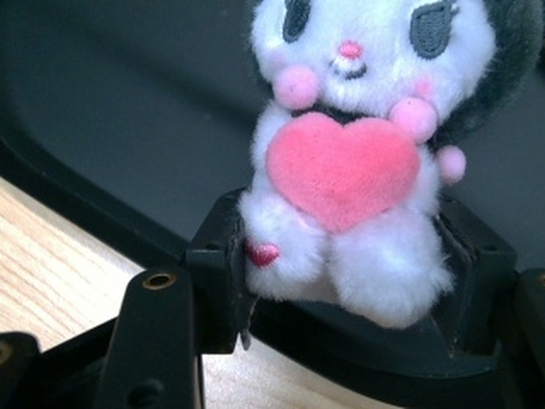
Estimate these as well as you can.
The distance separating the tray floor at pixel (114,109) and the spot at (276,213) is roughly 12 cm.
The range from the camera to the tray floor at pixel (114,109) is 17 cm.
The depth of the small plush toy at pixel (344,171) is 7 cm.
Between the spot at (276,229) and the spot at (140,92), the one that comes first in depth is the spot at (276,229).
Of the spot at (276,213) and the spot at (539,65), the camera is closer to the spot at (276,213).
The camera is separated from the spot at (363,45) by 7 cm.
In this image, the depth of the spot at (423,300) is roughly 7 cm.
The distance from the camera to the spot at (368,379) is 13 cm.
